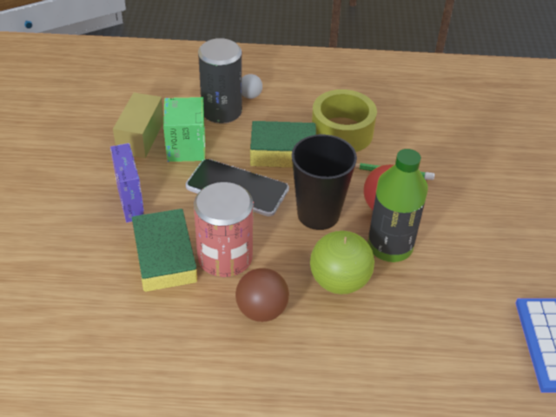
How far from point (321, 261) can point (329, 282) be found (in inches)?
1.15

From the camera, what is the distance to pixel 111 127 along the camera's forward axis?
3.937 feet

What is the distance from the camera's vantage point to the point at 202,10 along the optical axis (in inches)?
118.26

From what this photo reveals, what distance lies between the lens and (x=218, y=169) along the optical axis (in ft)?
3.700

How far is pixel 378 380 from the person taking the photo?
898 millimetres

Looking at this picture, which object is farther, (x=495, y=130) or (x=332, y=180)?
(x=495, y=130)

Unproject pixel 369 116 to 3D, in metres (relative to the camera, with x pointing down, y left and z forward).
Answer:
(-0.141, -0.141, 1.161)

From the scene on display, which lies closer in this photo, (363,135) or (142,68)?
(363,135)

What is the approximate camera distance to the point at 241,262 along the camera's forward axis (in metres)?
0.985

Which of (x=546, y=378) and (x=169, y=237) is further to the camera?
(x=169, y=237)

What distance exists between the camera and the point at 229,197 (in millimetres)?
946

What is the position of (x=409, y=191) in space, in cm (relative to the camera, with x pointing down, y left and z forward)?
(-2.1, -16.3, 93.8)

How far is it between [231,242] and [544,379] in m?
0.407

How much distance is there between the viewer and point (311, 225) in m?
1.055

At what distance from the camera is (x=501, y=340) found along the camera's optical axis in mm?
943

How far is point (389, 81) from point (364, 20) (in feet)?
5.811

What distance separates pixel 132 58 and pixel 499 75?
64.3 centimetres
